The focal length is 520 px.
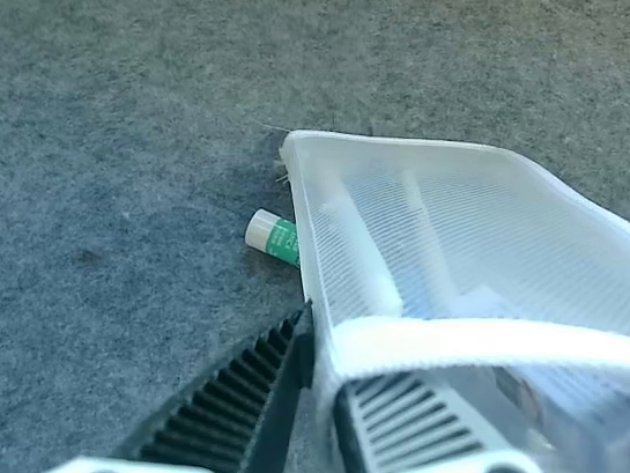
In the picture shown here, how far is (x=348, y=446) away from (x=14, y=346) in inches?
8.61

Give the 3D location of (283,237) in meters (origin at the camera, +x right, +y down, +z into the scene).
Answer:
(-0.016, 0.000, 0.265)

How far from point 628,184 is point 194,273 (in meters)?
0.258

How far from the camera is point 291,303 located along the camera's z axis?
268mm

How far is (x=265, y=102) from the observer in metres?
0.332

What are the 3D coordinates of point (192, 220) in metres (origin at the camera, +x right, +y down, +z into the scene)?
(-0.067, -0.009, 0.290)

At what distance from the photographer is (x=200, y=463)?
0.272 feet

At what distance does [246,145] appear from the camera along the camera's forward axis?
1.037ft

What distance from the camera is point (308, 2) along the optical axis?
1.239 ft

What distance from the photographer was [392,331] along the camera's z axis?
4.38 inches

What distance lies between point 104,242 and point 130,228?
0.048 feet

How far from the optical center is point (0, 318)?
0.856ft

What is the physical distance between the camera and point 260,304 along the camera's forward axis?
0.267 m

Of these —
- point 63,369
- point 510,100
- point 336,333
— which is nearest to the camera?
point 336,333

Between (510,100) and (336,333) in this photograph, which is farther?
(510,100)

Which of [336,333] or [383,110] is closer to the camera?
[336,333]

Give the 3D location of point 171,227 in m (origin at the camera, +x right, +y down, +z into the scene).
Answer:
(-0.078, -0.005, 0.288)

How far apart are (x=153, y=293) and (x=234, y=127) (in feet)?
0.373

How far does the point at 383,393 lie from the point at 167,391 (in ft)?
0.563

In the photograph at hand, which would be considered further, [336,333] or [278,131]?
[278,131]

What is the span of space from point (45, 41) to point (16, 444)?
0.254 m

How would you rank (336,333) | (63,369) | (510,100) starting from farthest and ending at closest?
(510,100) → (63,369) → (336,333)

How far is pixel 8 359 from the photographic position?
0.252 metres
